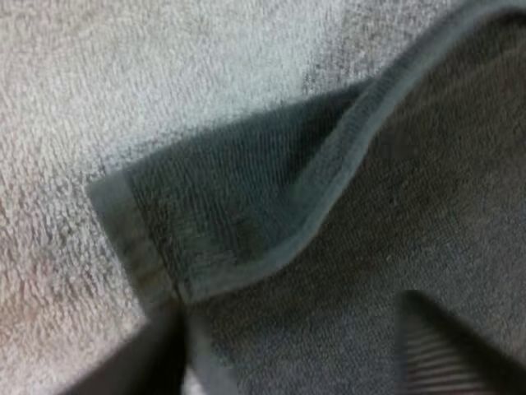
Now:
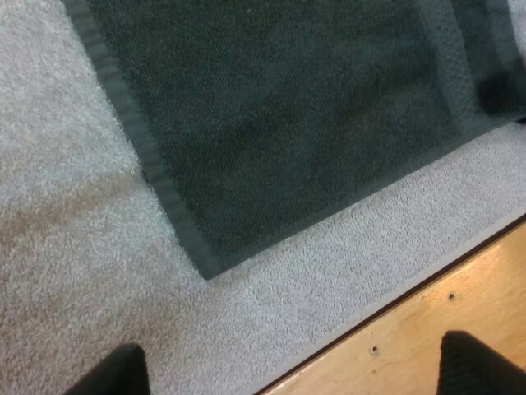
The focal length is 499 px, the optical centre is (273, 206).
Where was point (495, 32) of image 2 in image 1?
out of view
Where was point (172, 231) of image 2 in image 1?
out of view
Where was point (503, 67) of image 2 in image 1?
out of view
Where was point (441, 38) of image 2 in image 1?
out of view
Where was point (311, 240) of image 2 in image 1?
out of view
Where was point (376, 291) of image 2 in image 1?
out of view
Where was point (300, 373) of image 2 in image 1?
out of view
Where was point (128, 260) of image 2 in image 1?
out of view
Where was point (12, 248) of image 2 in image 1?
out of view
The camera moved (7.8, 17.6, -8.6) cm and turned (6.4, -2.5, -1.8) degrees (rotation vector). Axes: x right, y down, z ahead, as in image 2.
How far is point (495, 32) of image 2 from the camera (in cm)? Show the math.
In image 1: out of view, so can't triangulate
Depth ≈ 36.1 cm
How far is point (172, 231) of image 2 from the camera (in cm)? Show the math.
In image 1: out of view, so can't triangulate
Depth ≈ 29.2 cm
